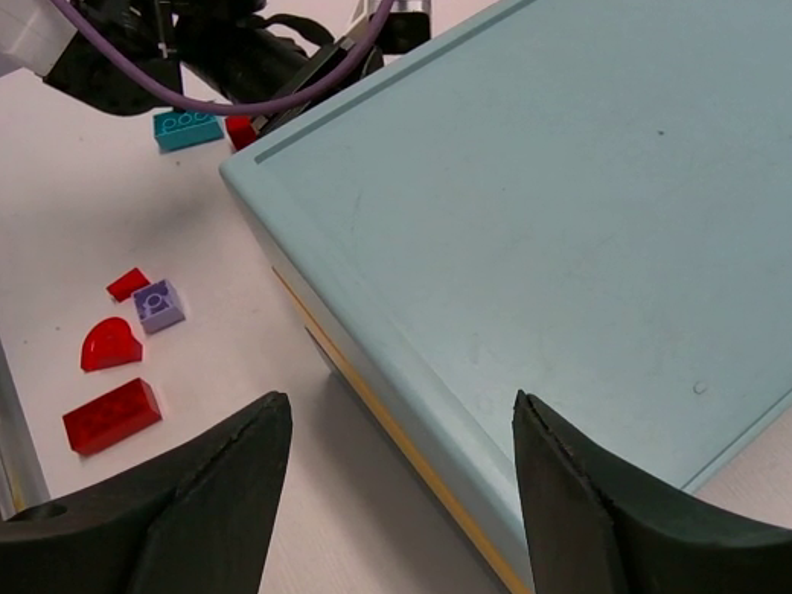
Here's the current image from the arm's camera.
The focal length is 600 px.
(1) On which side, left or right, of the fingers is the purple lego @ [157, 302]? Reply in plain English.
Solution: It's left for the purple lego @ [157, 302].
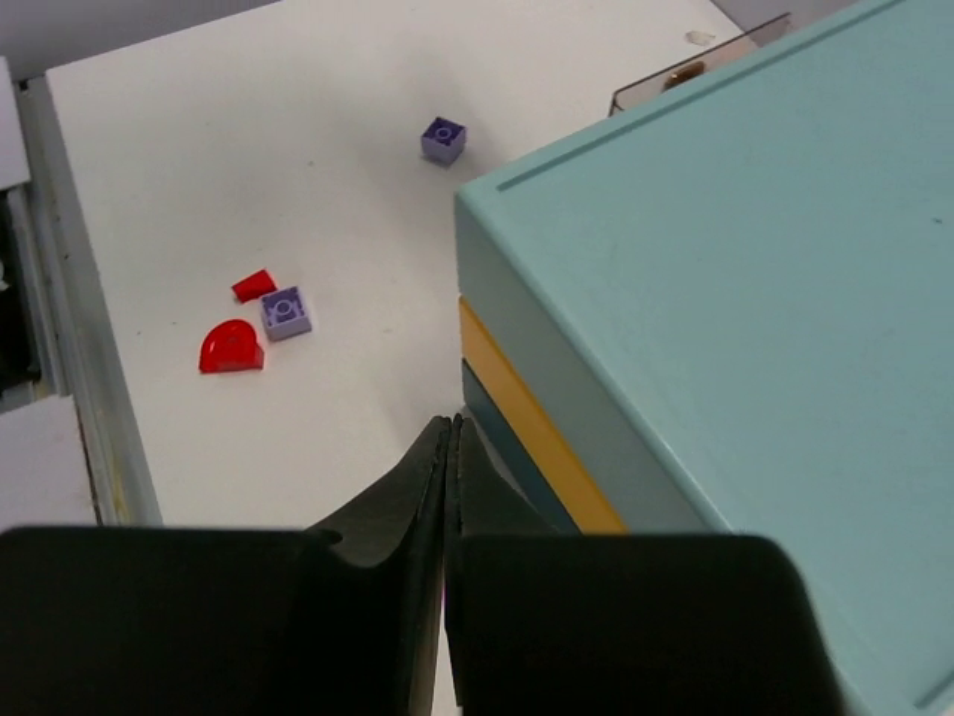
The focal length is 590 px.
(2) On which side, left or right, of the fingers is the red curved lego @ [230, 346]? Reply in plain English.
Solution: It's left for the red curved lego @ [230, 346].
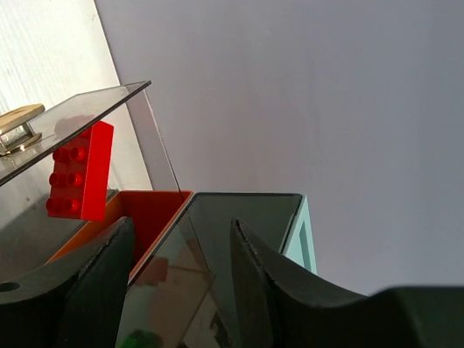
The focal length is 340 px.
(3) On which side, left or right, of the fingers is the red lego @ [79, 176]? Reply in plain English.
Solution: It's left for the red lego @ [79, 176].
